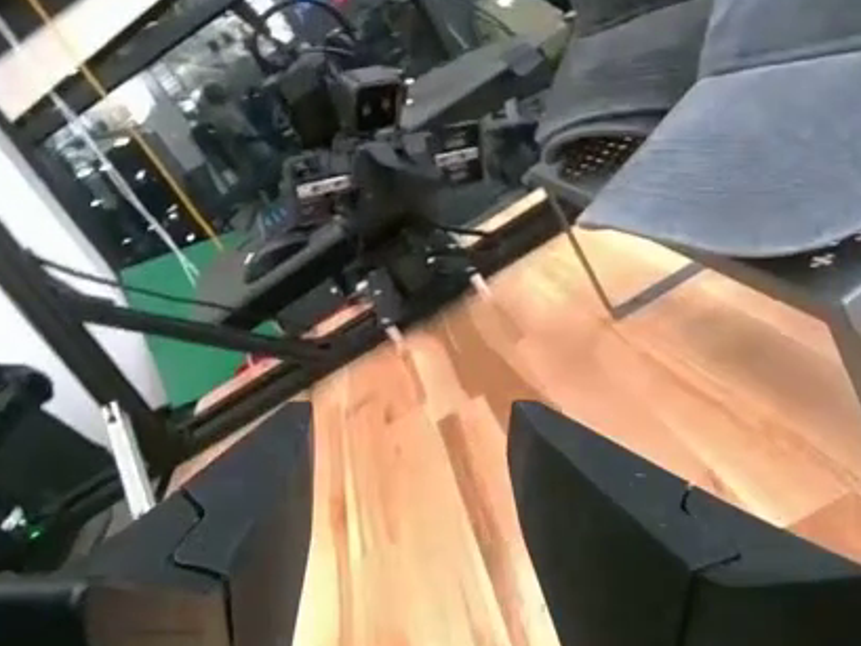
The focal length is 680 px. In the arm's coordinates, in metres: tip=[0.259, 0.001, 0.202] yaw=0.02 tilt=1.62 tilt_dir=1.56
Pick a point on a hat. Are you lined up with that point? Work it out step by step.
Hat: pixel (841, 118)
Where the gripper would land if it went straight down: below the picture
Gap right in the picture ≈ 0.140 m
Gap up in the picture ≈ 0.117 m
Picture right, in the arm's axes = (cos(yaw), sin(yaw)) = (cos(0.02), sin(0.02)) = (1.000, 0.020)
Picture up, in the arm's axes = (-sin(yaw), cos(yaw)) = (-0.020, 1.000)
Move = gap right × picture right + gap up × picture up = 0.140 × (1.000, 0.020) + 0.117 × (-0.020, 1.000) = (0.138, 0.120) m
Target = tip + move = (0.259, 0.001) + (0.138, 0.120) = (0.397, 0.121) m
Distance to move = √(0.138² + 0.120²) = 0.183 m
Lined up (within 0.02 m)? 0.183 ≥ 0.02, so no
